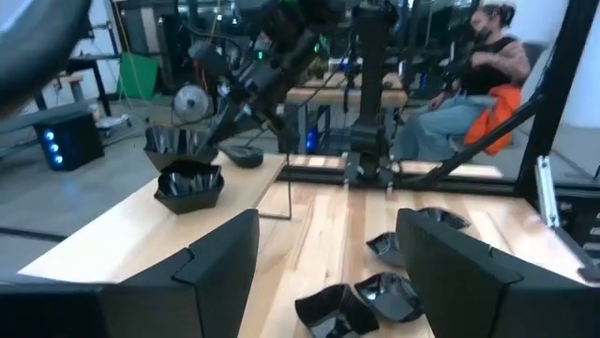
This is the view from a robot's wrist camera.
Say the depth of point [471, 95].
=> 82 inches
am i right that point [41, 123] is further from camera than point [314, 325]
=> yes
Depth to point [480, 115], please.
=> 78 inches
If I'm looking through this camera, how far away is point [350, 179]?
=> 30 inches
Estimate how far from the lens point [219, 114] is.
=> 17 inches
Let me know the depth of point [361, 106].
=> 28 inches
